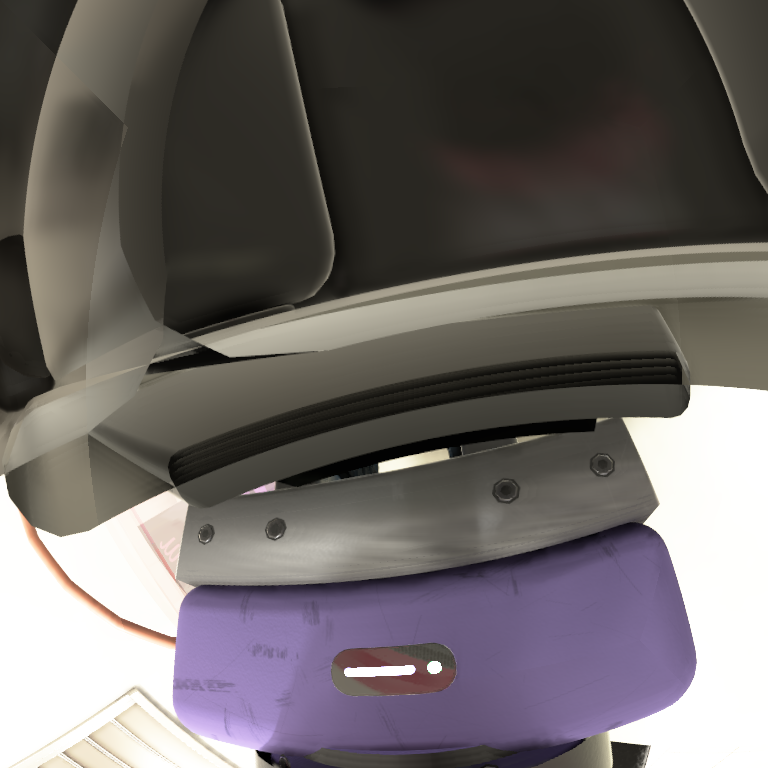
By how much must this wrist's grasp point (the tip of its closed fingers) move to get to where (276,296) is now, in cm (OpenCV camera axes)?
(-4.2, -1.9, 0.1)

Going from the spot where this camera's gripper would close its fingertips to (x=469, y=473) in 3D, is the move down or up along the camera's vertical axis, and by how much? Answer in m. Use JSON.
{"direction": "down", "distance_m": 0.029}

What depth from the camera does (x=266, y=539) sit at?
0.066 meters

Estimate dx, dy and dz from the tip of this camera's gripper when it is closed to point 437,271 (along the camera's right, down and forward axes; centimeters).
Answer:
(1.7, -3.0, 0.7)

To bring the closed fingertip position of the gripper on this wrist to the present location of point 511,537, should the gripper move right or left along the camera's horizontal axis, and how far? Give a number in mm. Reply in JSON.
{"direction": "right", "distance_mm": 17}

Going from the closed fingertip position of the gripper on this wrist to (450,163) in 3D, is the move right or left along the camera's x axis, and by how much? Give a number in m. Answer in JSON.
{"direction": "right", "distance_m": 0.021}

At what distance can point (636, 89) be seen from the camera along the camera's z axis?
0.244 feet

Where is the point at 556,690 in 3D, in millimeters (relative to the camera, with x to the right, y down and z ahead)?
(24, 42, 36)

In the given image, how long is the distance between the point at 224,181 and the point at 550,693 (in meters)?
0.145

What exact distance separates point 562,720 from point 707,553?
142mm

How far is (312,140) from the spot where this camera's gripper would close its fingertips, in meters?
0.107

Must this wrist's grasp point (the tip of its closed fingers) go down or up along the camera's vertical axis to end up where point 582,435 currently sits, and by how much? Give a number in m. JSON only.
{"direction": "down", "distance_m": 0.022}

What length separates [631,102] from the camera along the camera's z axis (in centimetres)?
7.8

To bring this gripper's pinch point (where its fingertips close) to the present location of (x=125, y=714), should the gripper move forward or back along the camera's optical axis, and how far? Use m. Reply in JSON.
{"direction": "forward", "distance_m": 0.222}

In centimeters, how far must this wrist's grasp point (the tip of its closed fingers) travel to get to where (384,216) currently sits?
5.7

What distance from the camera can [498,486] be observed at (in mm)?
61

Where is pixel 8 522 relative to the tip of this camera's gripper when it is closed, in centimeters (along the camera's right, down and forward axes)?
(-48.4, 19.0, 16.0)

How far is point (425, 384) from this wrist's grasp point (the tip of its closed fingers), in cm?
10.7

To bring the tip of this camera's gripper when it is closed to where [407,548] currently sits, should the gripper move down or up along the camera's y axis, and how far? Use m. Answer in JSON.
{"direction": "down", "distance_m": 0.040}
